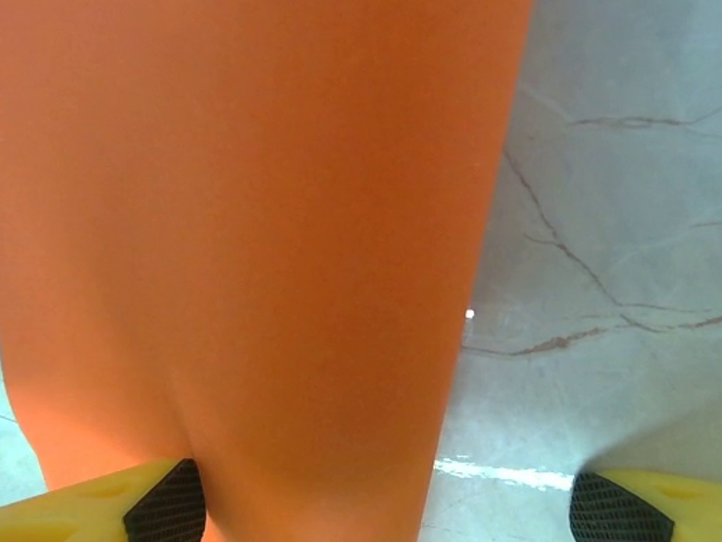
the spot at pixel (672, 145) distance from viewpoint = 6 cm
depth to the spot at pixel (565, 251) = 7 cm
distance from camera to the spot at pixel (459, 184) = 7 cm
